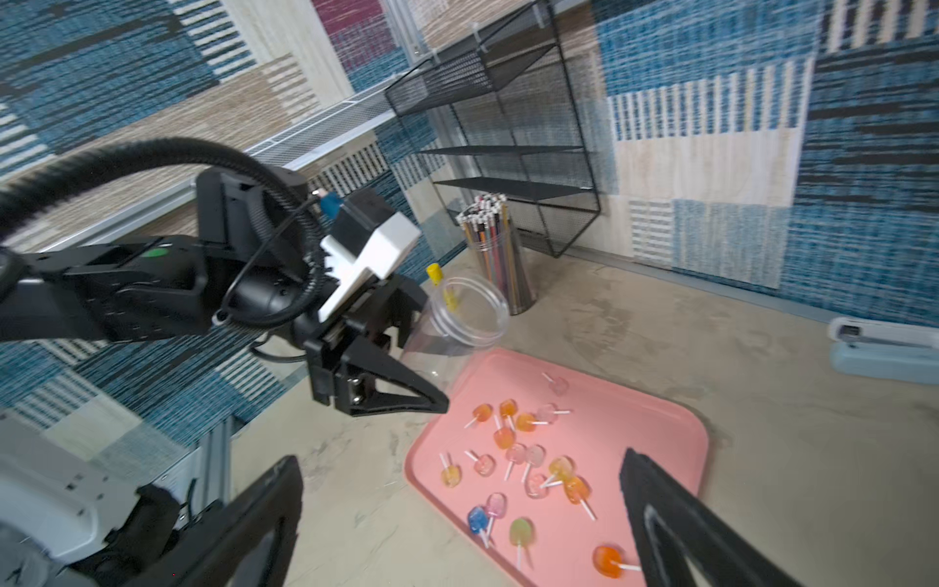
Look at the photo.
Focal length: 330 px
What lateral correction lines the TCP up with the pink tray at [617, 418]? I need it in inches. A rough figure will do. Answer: right: 7 in
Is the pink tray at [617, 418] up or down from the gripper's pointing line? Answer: down
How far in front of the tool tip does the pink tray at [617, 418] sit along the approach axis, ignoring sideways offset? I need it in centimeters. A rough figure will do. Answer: around 22 cm
